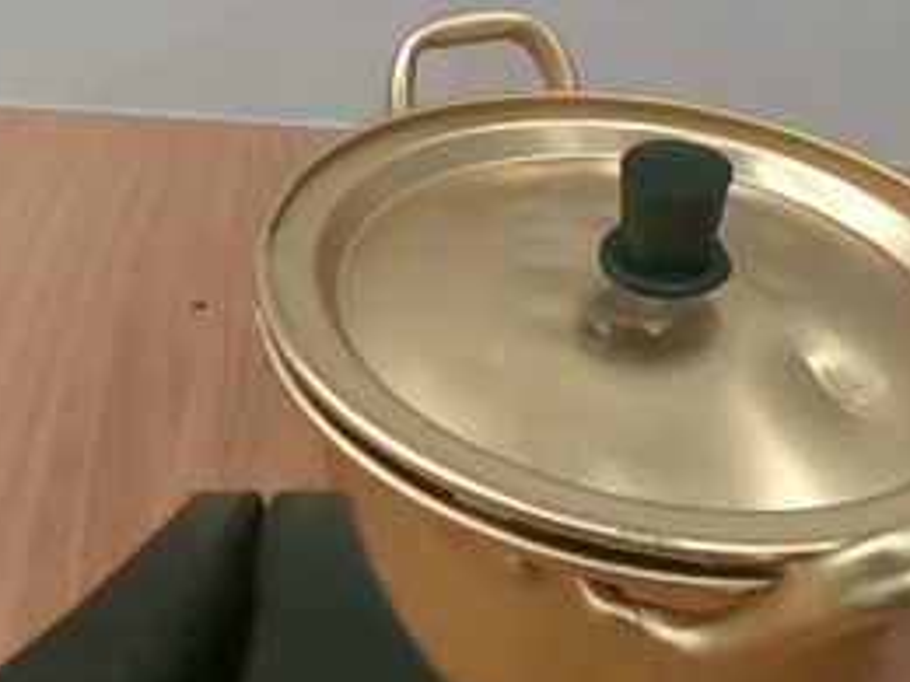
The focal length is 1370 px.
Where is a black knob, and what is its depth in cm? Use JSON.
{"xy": [670, 222], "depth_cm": 27.4}
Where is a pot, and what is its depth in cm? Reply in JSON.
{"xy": [673, 431], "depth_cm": 24.7}
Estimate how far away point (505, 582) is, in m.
0.239
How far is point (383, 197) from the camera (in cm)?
31.9
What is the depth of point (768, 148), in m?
0.345
